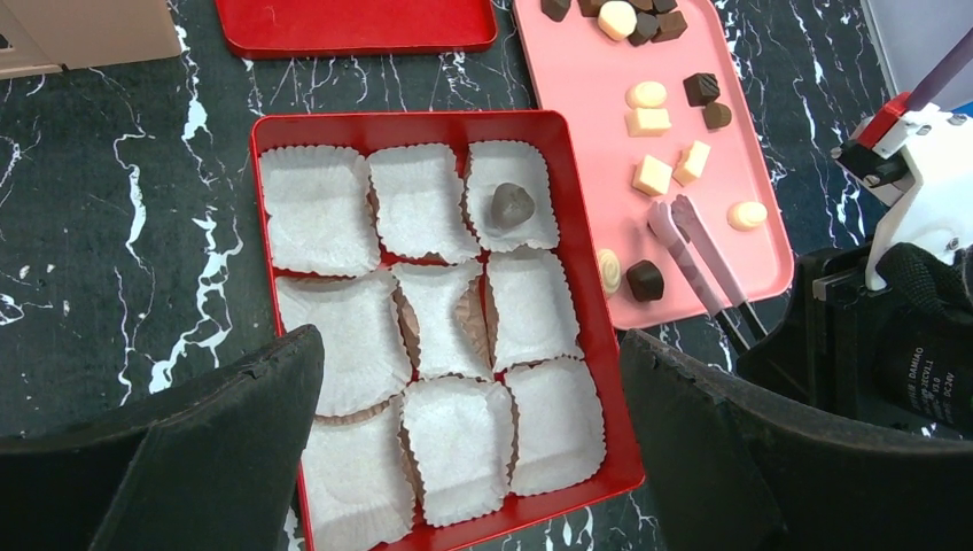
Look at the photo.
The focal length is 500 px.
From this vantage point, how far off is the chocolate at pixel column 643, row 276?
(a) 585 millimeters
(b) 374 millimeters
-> b
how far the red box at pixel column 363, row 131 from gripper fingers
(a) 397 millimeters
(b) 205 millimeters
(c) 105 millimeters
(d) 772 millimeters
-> b
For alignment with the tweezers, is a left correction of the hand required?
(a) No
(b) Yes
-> a
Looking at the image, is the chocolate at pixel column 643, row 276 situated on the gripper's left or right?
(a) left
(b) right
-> b
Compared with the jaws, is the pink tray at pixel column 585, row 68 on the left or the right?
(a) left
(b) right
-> b
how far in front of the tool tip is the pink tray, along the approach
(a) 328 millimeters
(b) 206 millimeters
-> a
